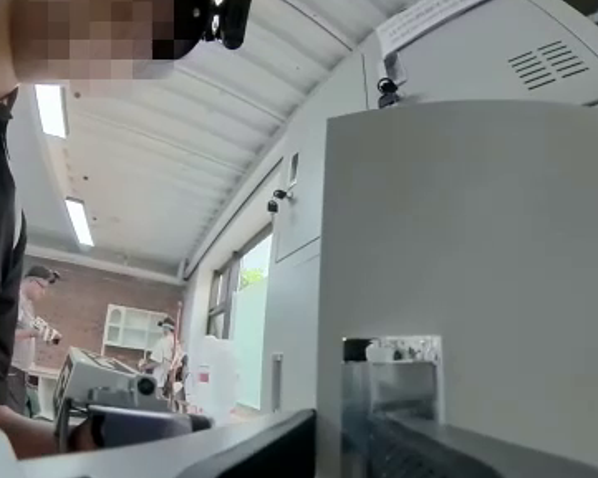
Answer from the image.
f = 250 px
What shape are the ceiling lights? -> long rectangles
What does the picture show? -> A tilted view of a workshop-like room with grey metal cabinets on the right, a person close by on the left, and people in caps in the background.
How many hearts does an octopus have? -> An octopus has three hearts.
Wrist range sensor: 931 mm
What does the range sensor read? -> 931 mm
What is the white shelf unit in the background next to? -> a brick wall
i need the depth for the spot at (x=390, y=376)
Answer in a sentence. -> In camera coordinates, the spot at (x=390, y=376) has a depth of 0.09 m.
